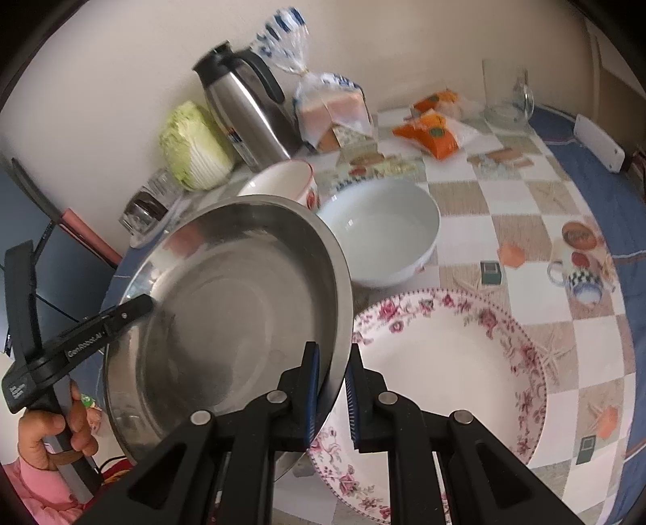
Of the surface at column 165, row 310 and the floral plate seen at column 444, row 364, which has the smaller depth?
The floral plate seen at column 444, row 364.
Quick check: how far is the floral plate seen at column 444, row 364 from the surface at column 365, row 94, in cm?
50.3 centimetres.
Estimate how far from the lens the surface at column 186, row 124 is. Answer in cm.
35.4 centimetres.
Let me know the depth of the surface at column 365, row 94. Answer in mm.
394 millimetres.
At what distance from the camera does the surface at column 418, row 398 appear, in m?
0.166 metres.
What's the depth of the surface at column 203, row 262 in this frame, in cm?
21.2 centimetres.
